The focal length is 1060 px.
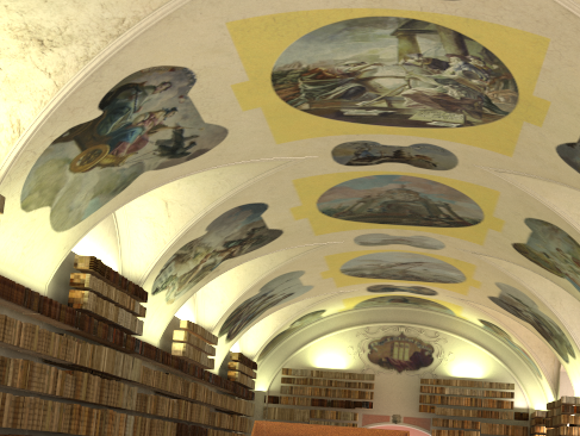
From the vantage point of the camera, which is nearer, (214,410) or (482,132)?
(482,132)

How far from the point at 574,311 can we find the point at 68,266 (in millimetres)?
14917

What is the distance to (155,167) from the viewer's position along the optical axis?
18.0m

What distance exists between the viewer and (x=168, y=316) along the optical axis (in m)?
25.3

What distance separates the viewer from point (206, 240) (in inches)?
915

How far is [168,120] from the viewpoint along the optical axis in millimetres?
16563

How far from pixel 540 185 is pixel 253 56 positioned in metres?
7.19

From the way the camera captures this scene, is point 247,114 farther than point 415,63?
Yes

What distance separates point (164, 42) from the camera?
14.1 metres

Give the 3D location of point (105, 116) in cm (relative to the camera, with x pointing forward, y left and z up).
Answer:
(1536, 261, 144)

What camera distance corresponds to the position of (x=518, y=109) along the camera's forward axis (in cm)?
1623

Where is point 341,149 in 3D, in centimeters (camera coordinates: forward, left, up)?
(1992, -97, 129)

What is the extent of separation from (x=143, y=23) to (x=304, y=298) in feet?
71.3

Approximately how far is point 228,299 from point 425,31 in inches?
645

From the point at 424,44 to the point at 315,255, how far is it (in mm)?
14584

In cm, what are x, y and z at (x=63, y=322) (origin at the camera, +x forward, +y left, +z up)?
(1697, 356, -165)

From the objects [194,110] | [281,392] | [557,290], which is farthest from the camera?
[281,392]

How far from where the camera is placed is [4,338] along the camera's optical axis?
14.6 m

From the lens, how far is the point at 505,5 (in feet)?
42.6

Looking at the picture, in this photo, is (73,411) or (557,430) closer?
(73,411)

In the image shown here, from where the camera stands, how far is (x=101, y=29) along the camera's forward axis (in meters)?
13.5

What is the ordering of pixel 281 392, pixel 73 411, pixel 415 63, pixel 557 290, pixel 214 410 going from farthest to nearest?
pixel 281 392
pixel 214 410
pixel 557 290
pixel 73 411
pixel 415 63

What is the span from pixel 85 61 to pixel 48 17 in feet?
2.59
